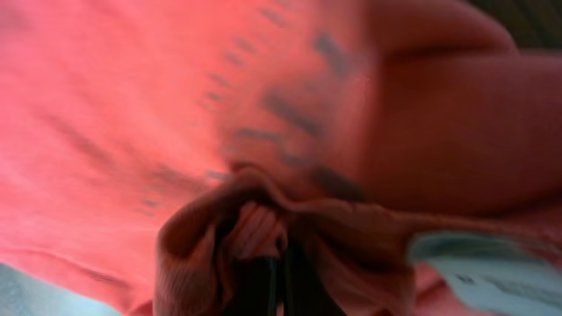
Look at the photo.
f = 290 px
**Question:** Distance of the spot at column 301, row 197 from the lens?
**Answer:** 0.100 m.

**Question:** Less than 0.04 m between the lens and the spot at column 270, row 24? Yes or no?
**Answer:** No.

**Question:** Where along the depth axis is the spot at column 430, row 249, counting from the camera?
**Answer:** 0.084 m.

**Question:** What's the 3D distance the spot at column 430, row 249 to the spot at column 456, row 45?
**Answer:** 0.062 m.

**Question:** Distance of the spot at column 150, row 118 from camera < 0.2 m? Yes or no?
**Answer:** Yes.

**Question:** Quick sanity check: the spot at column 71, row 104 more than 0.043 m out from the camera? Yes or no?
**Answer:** Yes.

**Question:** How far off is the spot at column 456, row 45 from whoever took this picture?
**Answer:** 0.086 m.

